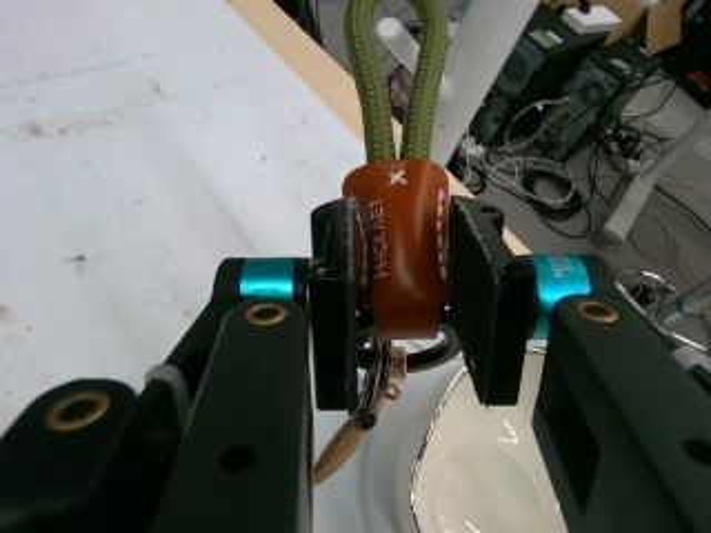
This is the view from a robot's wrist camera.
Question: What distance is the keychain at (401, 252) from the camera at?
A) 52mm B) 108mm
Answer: B

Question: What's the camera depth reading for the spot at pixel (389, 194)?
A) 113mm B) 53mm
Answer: A

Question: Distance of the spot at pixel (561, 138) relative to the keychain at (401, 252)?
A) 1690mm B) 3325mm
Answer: A

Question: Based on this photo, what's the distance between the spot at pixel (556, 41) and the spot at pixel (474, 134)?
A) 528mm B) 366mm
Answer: B

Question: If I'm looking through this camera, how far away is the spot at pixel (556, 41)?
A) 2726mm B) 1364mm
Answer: B

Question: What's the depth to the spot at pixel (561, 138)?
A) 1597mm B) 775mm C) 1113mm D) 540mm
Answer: A

